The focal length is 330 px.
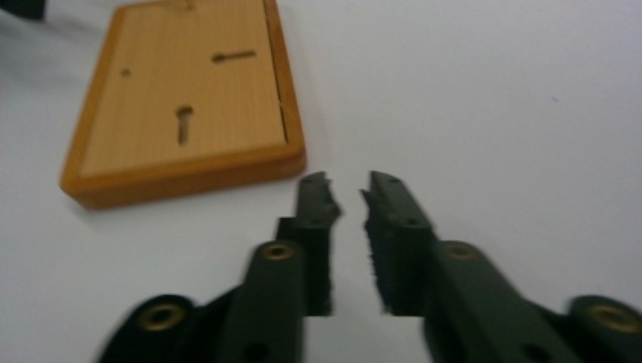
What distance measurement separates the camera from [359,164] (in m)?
0.182

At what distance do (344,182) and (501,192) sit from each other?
0.082 meters

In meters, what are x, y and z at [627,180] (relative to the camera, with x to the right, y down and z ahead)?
(0.161, 0.000, 0.171)

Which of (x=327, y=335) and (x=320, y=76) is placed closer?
(x=327, y=335)

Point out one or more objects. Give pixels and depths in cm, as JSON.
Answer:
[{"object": "board", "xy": [182, 97], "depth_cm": 18.4}]

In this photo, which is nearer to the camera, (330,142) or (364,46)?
(330,142)

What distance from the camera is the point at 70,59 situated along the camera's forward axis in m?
0.241

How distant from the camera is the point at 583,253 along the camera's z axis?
0.497ft

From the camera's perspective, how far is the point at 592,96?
0.204m

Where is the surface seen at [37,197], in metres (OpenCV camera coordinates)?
(-0.153, 0.009, 0.177)

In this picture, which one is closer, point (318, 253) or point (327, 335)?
point (318, 253)

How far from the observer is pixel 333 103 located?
20.8 centimetres

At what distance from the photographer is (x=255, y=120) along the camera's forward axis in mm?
173

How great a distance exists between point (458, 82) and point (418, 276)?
17.6 cm

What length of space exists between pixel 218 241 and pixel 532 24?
0.270m

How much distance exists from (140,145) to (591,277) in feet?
0.728

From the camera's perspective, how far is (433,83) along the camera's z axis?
21.5 cm

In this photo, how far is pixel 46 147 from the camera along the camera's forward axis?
0.197 m
